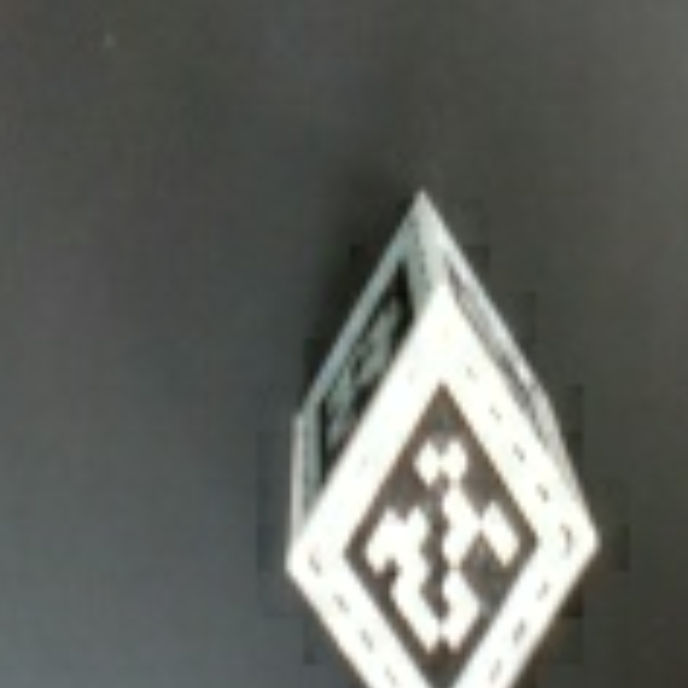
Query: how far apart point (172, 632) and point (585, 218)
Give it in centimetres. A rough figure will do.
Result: About 8 centimetres
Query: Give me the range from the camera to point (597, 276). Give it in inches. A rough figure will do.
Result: About 6 inches
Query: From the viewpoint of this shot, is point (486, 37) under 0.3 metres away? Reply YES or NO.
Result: YES
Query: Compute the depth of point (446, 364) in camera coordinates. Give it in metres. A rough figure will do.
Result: About 0.12 metres
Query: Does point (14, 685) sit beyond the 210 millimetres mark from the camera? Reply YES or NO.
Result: NO
